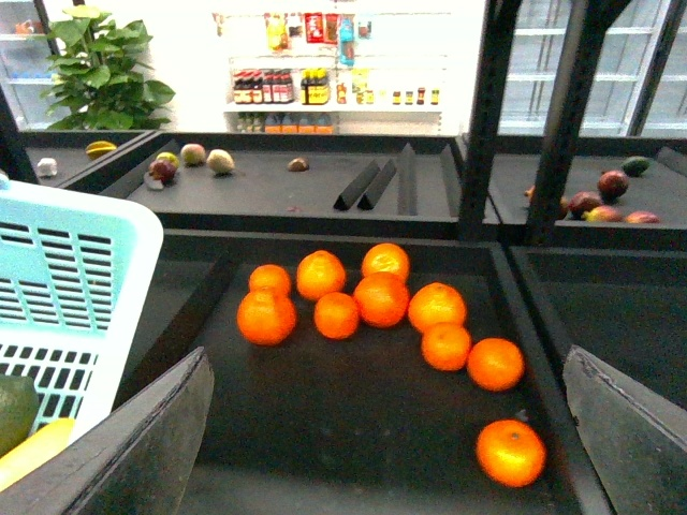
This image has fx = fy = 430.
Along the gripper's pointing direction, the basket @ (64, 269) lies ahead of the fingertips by 26.3 centimeters.
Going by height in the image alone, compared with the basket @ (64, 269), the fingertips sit lower.
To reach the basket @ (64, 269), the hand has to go left.
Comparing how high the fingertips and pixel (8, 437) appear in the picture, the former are higher.
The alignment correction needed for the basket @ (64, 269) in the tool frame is 27.0 centimeters to the left and 13.5 centimeters down.
